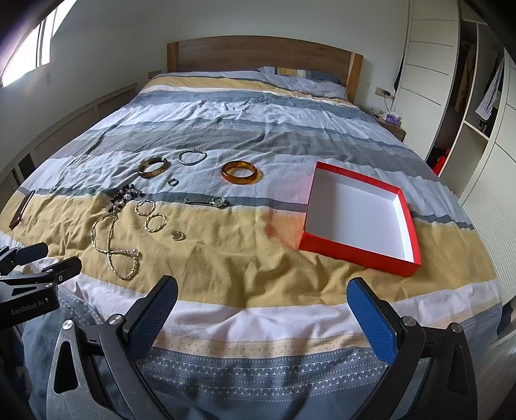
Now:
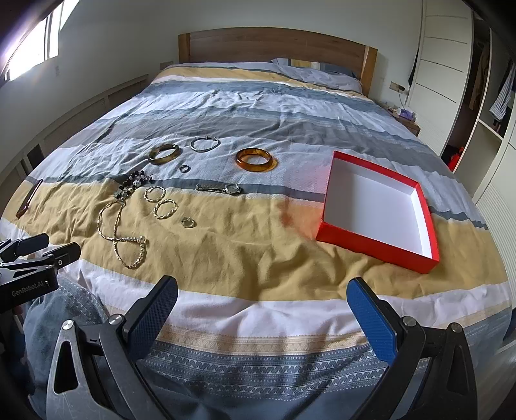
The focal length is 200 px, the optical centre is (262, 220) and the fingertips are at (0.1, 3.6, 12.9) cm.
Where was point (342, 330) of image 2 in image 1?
[325, 334]
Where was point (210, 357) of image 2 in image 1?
[202, 360]
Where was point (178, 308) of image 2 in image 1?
[171, 316]
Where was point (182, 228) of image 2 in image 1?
[172, 241]
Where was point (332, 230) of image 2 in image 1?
[314, 239]
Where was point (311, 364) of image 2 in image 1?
[297, 366]
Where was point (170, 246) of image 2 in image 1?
[161, 259]
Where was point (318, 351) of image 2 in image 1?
[303, 354]
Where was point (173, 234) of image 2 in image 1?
[164, 247]
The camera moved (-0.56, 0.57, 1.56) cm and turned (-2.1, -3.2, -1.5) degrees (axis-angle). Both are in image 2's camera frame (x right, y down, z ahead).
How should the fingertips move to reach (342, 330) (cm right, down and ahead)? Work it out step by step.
In image 1: (325, 334)
Lens distortion: too large to triangulate
Estimated depth ≈ 17.3 cm
Right of the camera ≈ 8.3 cm
Down from the camera ≈ 11.5 cm
Offset = (right, down, depth) − fingertips = (8.3, 11.5, 17.3) − (0.1, 3.6, 12.9) = (8.2, 7.9, 4.4) cm
If I closed now, would that point be between the fingertips? no
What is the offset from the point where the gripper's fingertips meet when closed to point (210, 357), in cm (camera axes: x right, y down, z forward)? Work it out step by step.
In image 1: (202, 360)
Lens distortion: too large to triangulate
Estimated depth ≈ 15.1 cm
Right of the camera ≈ -4.9 cm
Down from the camera ≈ 12.9 cm
Offset = (right, down, depth) − fingertips = (-4.9, 12.9, 15.1) − (0.1, 3.6, 12.9) = (-5.0, 9.3, 2.2) cm
If I closed now, would that point be between the fingertips? no
